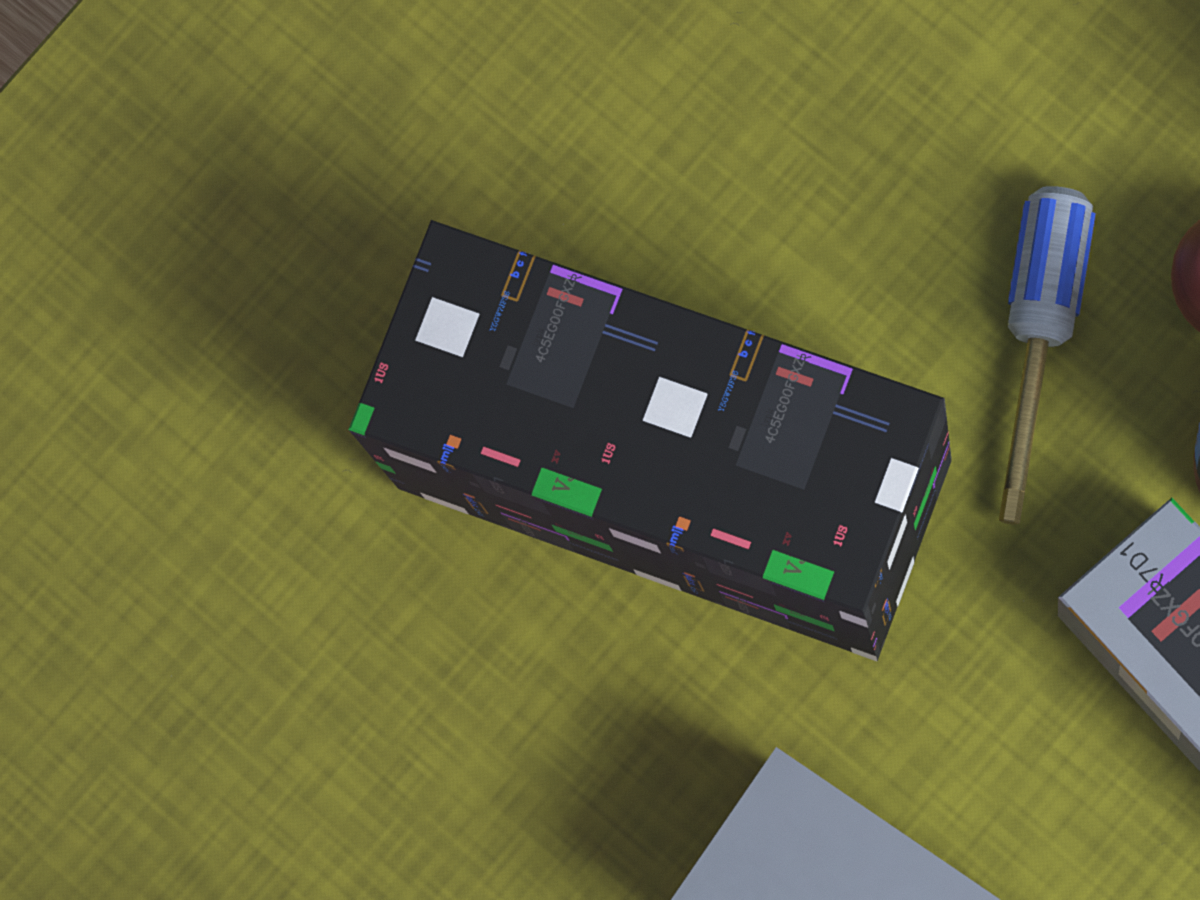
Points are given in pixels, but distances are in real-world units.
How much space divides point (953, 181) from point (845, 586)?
0.175 m

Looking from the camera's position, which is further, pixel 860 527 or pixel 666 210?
pixel 666 210

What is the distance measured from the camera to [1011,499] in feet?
3.999

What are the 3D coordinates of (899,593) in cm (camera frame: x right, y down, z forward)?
(9.1, 4.4, 121.9)

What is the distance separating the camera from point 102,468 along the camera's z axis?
4.153 feet

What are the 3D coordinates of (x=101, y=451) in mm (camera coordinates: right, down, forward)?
(-158, 0, 1267)

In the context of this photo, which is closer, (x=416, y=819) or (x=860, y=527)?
(x=860, y=527)

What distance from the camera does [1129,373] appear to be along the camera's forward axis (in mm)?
1236

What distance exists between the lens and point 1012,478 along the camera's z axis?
4.002 feet

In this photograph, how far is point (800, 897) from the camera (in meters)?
1.162

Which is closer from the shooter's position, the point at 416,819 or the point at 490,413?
the point at 490,413

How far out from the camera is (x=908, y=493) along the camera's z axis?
3.744 feet

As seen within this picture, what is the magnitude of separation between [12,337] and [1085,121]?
34.7cm

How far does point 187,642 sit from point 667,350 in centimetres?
19.8

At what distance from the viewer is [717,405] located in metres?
1.151

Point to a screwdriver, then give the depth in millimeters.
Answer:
[1043, 310], 1222 millimeters

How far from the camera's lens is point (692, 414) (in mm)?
1152

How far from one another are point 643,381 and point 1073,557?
0.160 m
